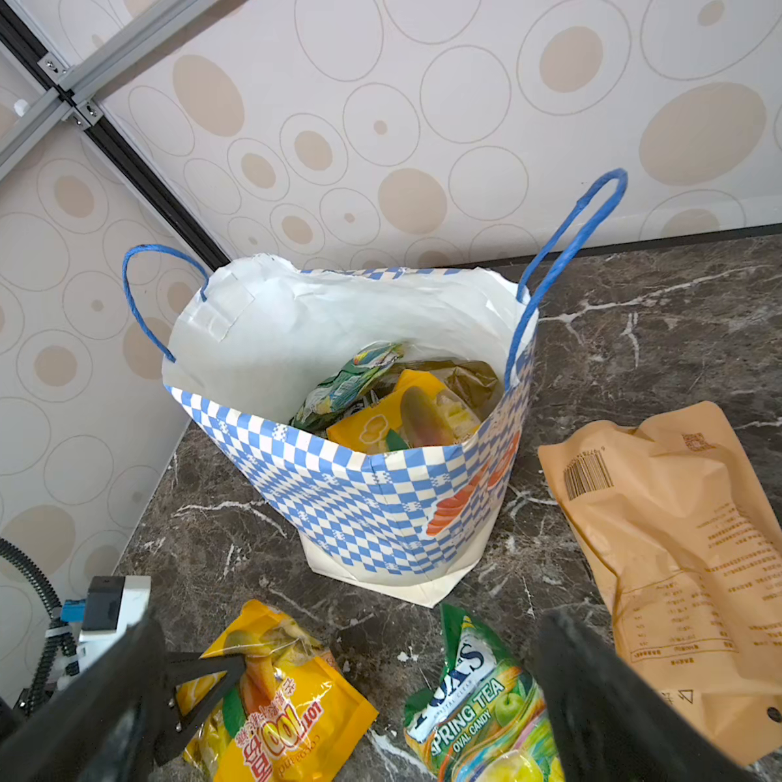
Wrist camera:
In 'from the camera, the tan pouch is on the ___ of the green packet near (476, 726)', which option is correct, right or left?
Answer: right
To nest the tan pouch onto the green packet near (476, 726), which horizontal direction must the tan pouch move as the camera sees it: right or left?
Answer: left
